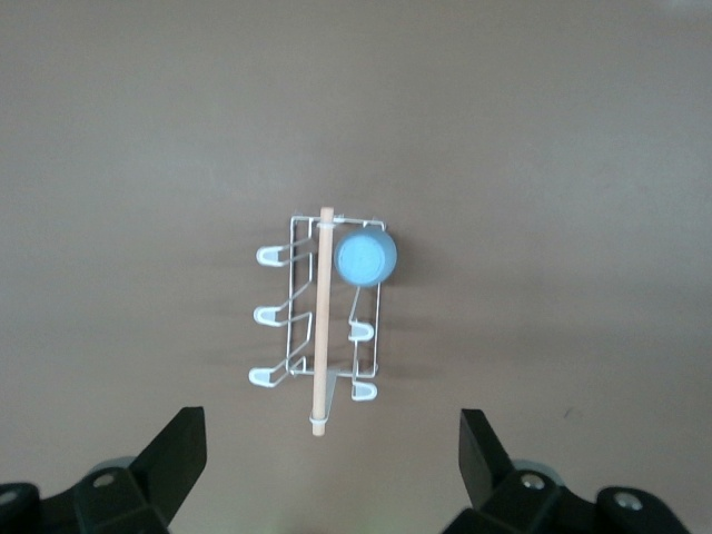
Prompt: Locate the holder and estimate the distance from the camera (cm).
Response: (362, 332), 48cm

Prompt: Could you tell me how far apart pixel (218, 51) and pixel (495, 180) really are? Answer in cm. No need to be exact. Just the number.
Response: 43

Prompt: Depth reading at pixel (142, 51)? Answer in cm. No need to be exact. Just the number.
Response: 60

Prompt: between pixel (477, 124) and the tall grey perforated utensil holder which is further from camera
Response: Can't see any tall grey perforated utensil holder.

